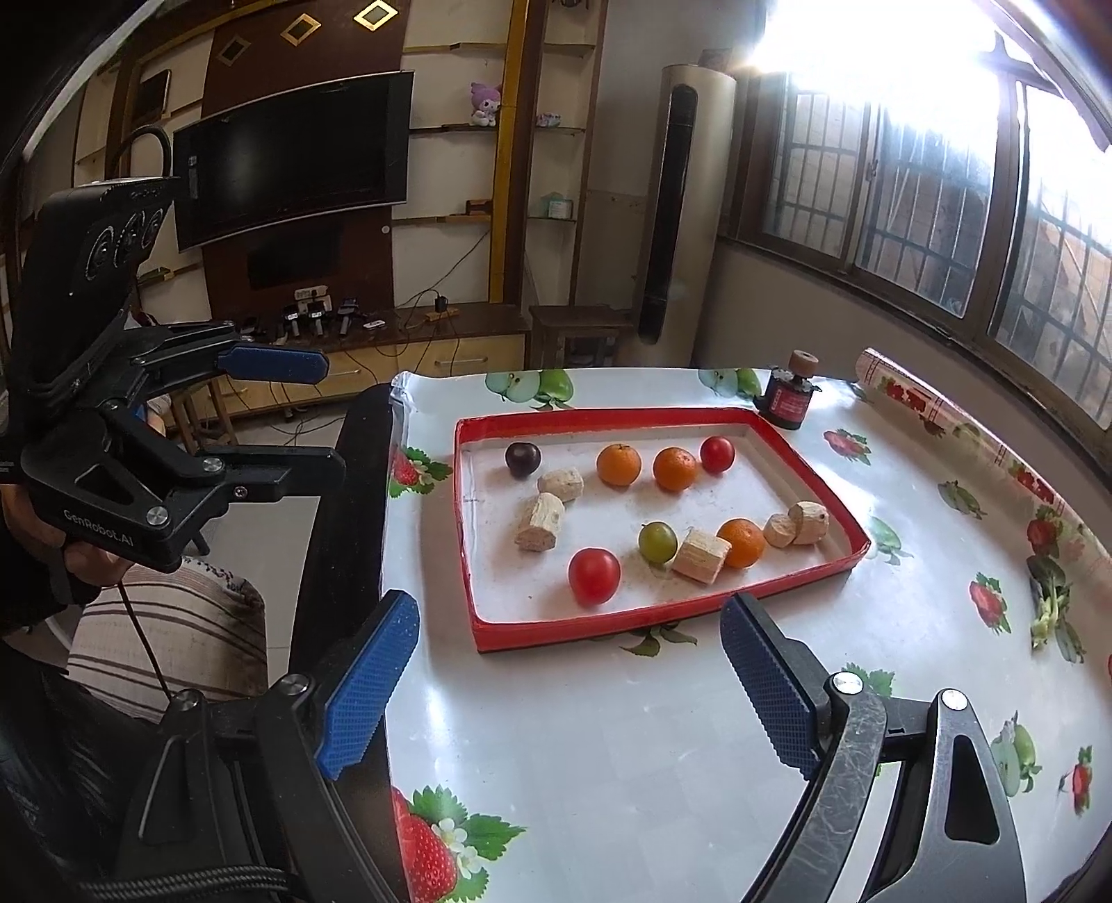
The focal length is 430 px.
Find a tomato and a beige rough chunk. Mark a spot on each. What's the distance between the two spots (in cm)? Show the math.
Tomato: pixel (592, 569), depth ≈ 24.1 cm
Beige rough chunk: pixel (538, 531), depth ≈ 26.5 cm
Difference in the image plane ≈ 3.7 cm
Depth difference = 26.5 - 24.1 = 2.4 cm
Straight-line distance = √(difference in the image plane² + depth difference²) = √(3.7² + 2.4²) = 4.4 cm
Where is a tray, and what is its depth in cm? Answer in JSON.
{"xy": [519, 597], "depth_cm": 25.0}
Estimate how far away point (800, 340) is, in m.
1.553
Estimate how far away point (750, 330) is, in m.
1.834
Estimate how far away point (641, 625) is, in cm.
23.2
